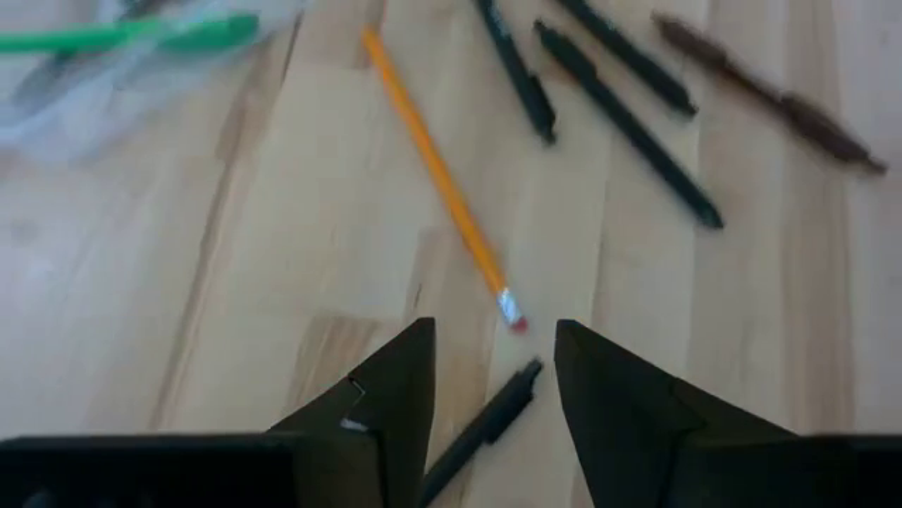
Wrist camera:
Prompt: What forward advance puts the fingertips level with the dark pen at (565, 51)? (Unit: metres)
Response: About 0.168m.

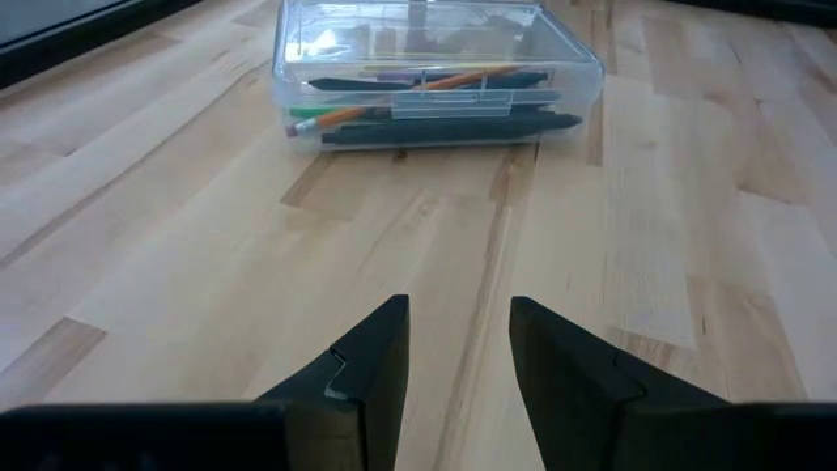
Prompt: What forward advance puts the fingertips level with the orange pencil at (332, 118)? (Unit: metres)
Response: About 0.163m.

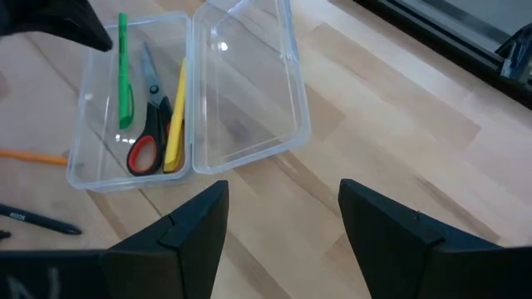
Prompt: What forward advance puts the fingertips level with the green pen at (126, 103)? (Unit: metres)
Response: About 0.227m.

